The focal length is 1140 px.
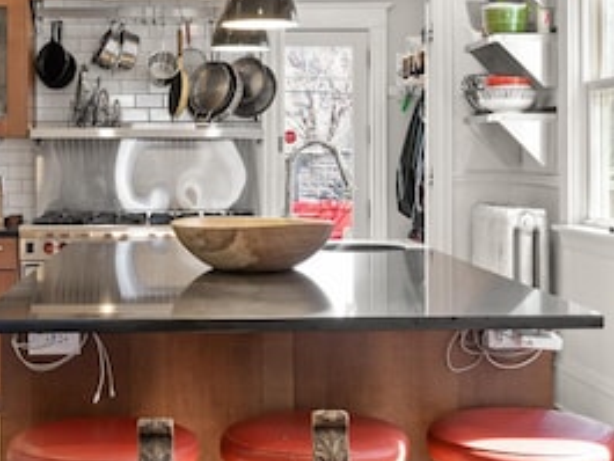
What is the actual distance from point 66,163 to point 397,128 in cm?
196

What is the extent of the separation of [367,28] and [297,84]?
52 centimetres

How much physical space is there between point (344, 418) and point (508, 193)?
4969 mm

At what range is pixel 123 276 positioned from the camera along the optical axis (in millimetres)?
2959

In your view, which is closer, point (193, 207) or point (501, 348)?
point (501, 348)

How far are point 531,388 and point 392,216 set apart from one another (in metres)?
4.01

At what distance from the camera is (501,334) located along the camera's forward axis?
103 inches

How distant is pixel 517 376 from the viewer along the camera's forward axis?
282 centimetres

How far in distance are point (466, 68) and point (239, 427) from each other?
3.85 m

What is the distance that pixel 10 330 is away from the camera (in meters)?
2.19

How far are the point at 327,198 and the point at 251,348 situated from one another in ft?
13.5

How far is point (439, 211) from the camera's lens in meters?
6.05

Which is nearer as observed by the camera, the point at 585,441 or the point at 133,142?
the point at 585,441

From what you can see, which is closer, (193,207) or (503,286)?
(503,286)

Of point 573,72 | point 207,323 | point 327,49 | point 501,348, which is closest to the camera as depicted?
point 207,323

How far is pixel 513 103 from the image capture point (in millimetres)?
5476

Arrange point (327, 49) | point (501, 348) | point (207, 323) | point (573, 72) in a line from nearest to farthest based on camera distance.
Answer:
1. point (207, 323)
2. point (501, 348)
3. point (573, 72)
4. point (327, 49)

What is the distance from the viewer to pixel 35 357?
2603 millimetres

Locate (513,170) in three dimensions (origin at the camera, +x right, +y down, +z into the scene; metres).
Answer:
(1.04, -0.31, 5.88)

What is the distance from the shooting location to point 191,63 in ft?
19.6

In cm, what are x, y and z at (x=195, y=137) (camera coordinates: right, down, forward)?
(-59, -49, 600)

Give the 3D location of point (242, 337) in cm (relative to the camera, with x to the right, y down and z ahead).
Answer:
(-16, 25, 273)

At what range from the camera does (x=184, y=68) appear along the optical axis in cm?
593
